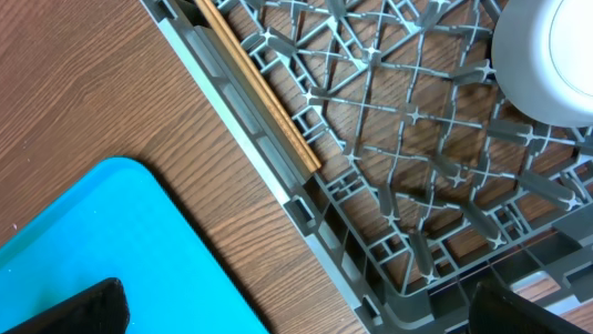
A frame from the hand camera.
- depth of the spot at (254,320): 16 inches.
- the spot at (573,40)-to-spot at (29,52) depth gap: 8 inches.
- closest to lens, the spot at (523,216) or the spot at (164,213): The spot at (523,216).
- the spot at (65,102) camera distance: 16 inches.
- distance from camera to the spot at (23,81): 16 inches.
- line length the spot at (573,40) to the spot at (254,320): 15 inches.
